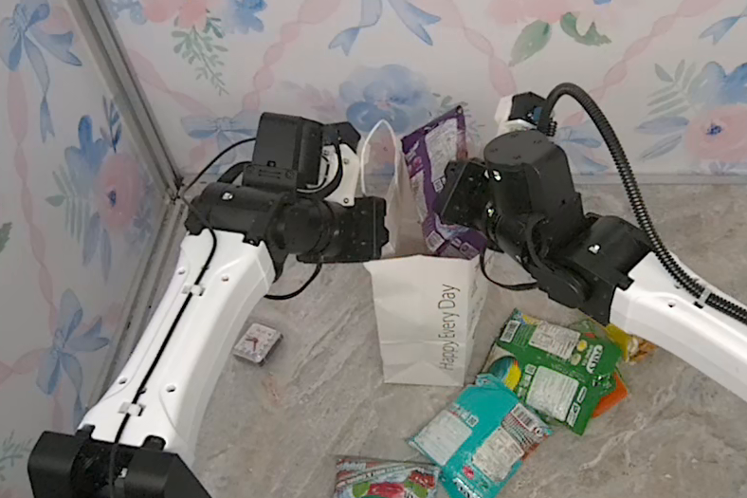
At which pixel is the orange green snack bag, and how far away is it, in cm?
(620, 393), 96.0 cm
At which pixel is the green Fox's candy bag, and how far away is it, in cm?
(563, 370), 94.6 cm
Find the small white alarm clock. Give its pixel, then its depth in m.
(260, 341), 0.998 m
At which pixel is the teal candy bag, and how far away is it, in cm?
(485, 438), 89.6 cm
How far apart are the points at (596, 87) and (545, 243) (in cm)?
59.5
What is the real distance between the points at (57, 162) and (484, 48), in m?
0.620
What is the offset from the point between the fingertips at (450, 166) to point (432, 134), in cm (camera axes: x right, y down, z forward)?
-2.2, -4.3, 3.8
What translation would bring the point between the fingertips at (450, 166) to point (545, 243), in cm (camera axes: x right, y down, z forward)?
8.6, 8.9, -18.8
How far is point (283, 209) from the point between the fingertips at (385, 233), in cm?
25.6
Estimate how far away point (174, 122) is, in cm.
117.3
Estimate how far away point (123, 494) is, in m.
0.488
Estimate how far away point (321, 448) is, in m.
0.928
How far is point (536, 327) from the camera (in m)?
0.991
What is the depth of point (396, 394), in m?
0.977
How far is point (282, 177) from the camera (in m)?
0.625
